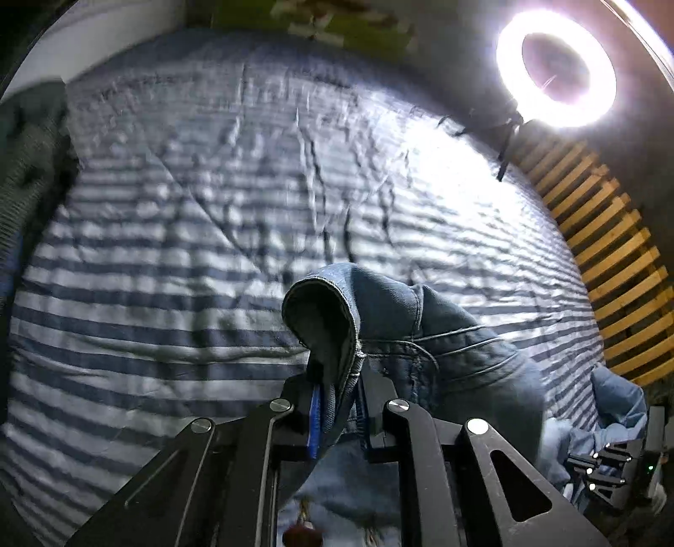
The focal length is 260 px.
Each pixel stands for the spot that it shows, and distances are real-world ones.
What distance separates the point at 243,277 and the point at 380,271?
0.108 meters

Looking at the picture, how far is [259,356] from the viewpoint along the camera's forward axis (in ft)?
0.494

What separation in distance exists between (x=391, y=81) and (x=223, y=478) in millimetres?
874

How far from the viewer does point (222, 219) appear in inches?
7.25

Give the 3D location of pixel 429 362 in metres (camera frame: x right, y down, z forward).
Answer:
(0.053, 0.044, 0.141)

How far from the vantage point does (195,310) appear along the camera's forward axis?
14.8 centimetres

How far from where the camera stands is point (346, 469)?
133 mm

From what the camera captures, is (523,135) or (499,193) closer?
(499,193)

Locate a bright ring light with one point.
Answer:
(556, 63)

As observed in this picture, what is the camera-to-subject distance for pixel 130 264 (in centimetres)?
14.2

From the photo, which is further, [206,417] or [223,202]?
[223,202]

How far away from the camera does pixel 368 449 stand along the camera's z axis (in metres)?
0.065

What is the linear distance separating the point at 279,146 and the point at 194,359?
22.5cm

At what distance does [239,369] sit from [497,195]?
505mm

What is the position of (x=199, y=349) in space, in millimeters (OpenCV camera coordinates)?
(-83, 38, 139)

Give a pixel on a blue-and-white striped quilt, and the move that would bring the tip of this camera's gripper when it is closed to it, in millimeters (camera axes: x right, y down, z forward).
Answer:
(211,211), offset (-100, -94, 53)

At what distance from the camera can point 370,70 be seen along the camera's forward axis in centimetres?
58.8

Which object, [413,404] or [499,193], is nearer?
[413,404]

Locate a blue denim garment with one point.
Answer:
[426,337]

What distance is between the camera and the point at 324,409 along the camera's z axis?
0.093 metres
